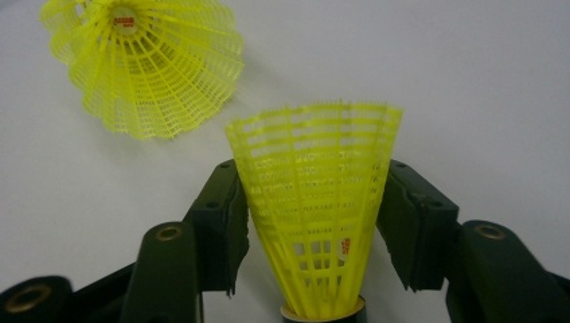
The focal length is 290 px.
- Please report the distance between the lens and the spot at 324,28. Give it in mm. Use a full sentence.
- By my estimate, the spot at 324,28 is 163 mm from the camera.
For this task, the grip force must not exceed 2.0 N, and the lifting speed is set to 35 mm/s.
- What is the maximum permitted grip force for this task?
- 2.0 N
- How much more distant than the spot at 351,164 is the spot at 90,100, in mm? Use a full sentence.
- How much farther the spot at 90,100 is than the spot at 351,164 from the camera: 28 mm.
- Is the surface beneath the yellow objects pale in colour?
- Yes, it is pale
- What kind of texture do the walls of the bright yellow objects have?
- An open, grid-like mesh
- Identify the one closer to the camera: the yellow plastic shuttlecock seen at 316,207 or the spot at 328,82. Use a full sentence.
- Between the yellow plastic shuttlecock seen at 316,207 and the spot at 328,82, the one that comes first in depth is the yellow plastic shuttlecock seen at 316,207.
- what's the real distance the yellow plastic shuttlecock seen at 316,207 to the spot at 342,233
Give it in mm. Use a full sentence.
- The estimated distance from the spot at 342,233 to the yellow plastic shuttlecock seen at 316,207 is 10 mm.
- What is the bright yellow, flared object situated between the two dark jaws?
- A shuttlecock
